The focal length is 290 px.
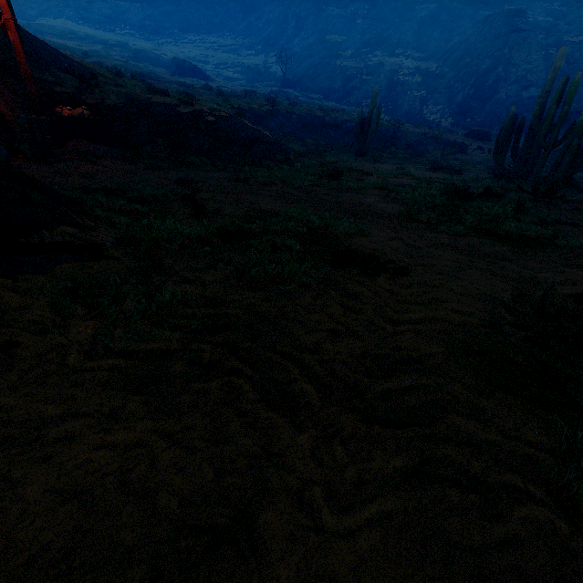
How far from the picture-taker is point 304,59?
2354 inches

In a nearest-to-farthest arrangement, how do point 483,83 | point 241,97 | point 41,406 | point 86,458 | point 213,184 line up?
point 86,458
point 41,406
point 213,184
point 241,97
point 483,83

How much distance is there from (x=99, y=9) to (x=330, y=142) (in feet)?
298

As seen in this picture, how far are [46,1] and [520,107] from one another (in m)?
102

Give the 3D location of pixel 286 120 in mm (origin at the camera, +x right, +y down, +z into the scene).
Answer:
(-476, -14307, 24297)

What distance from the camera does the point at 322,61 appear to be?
55.7 metres

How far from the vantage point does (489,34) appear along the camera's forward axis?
4589 cm

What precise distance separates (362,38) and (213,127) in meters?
66.6

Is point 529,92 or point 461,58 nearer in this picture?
point 529,92

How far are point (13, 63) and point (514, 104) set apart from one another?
49.6 m

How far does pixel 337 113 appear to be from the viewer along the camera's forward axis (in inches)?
1157

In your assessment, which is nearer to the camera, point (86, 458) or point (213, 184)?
point (86, 458)

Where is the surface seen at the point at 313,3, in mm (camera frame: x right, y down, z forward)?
(5216, -69693, 70177)

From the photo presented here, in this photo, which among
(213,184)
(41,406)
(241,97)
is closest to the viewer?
(41,406)

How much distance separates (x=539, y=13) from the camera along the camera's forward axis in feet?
158

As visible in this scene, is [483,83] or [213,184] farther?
[483,83]

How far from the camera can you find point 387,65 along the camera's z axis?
50643 millimetres

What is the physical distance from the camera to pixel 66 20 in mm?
65872

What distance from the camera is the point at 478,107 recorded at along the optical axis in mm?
39163

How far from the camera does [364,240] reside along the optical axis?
13.9 ft

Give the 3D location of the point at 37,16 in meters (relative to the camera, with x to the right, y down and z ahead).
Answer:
(-56.96, -61.85, 65.23)

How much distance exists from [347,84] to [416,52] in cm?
2013

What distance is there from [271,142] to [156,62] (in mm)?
52454
